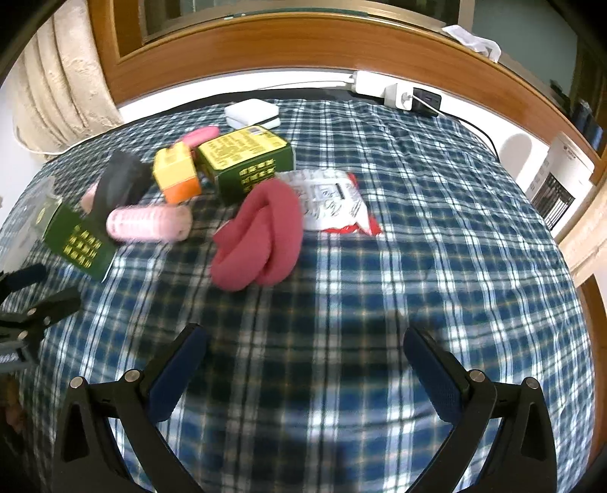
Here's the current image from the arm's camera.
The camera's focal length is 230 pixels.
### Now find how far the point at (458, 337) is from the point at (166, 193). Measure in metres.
0.230 metres

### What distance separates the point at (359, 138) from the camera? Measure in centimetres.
23.6 centimetres

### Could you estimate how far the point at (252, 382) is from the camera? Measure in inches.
3.9 inches

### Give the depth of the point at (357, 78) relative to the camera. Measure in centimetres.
29.5 centimetres

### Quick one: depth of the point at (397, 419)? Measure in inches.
3.4 inches

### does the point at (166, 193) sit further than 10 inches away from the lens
no

